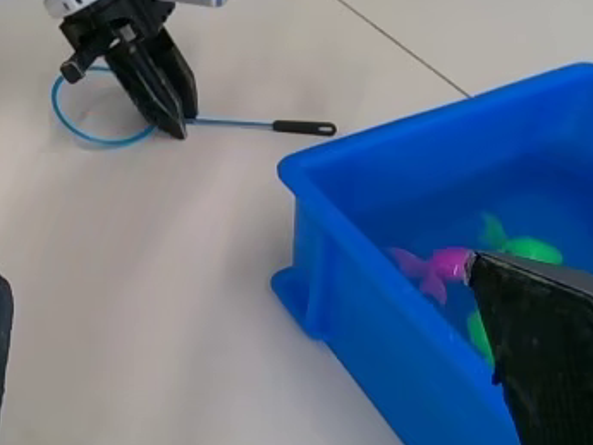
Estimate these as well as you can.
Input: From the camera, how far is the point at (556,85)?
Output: I'd say 36.6 cm.
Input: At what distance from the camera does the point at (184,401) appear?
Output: Its depth is about 30.2 cm.
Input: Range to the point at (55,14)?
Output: 38.9 cm.
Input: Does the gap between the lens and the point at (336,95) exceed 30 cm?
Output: Yes
